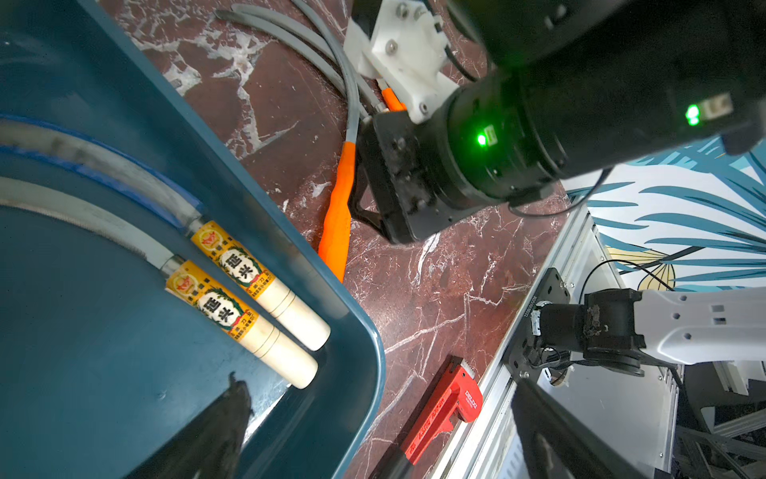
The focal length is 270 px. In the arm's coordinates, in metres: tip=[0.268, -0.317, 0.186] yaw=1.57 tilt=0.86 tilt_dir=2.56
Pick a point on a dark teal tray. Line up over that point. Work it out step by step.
Dark teal tray: pixel (115, 361)
Spot straight below the gripper: (286, 341)
Error right in the image ≈ -0.103 m
Error up in the image ≈ -0.007 m
Image right, in the arm's axes = (cos(yaw), sin(yaw)) = (cos(1.57), sin(1.57)) = (0.001, 1.000)
Image up, in the arm's axes = (-sin(yaw), cos(yaw)) = (-1.000, 0.001)
Move = error right × image right + error up × image up = -0.103 × (0.001, 1.000) + (-0.007) × (-1.000, 0.001) = (0.007, -0.103) m
Goal = tip + move = (0.268, -0.317) + (0.007, -0.103) = (0.275, -0.420) m
Length of the move = √(0.007² + (-0.103)²) = 0.103 m
Lined up before the move (within 0.02 m)? 0.103 ≥ 0.02, so no
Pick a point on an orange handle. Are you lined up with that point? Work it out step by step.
Orange handle: pixel (336, 235)
Spot straight below the gripper: (286, 341)
Error right in the image ≈ 0.044 m
Error up in the image ≈ 0.087 m
Image right, in the arm's axes = (cos(yaw), sin(yaw)) = (cos(1.57), sin(1.57)) = (0.001, 1.000)
Image up, in the arm's axes = (-sin(yaw), cos(yaw)) = (-1.000, 0.001)
Move = error right × image right + error up × image up = 0.044 × (0.001, 1.000) + 0.087 × (-1.000, 0.001) = (-0.087, 0.044) m
Goal = tip + move = (0.268, -0.317) + (-0.087, 0.044) = (0.181, -0.273) m
Length of the move = √((-0.087)² + 0.044²) = 0.097 m
Lined up (within 0.02 m)? 0.097 ≥ 0.02, so no
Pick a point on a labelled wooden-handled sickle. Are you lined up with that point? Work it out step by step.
Labelled wooden-handled sickle: pixel (190, 283)
Spot straight below the gripper: (286, 341)
Error right in the image ≈ -0.067 m
Error up in the image ≈ 0.040 m
Image right, in the arm's axes = (cos(yaw), sin(yaw)) = (cos(1.57), sin(1.57)) = (0.001, 1.000)
Image up, in the arm's axes = (-sin(yaw), cos(yaw)) = (-1.000, 0.001)
Move = error right × image right + error up × image up = -0.067 × (0.001, 1.000) + 0.040 × (-1.000, 0.001) = (-0.040, -0.067) m
Goal = tip + move = (0.268, -0.317) + (-0.040, -0.067) = (0.228, -0.384) m
Length of the move = √((-0.040)² + (-0.067)²) = 0.078 m
Lined up (within 0.02 m)? 0.078 ≥ 0.02, so no
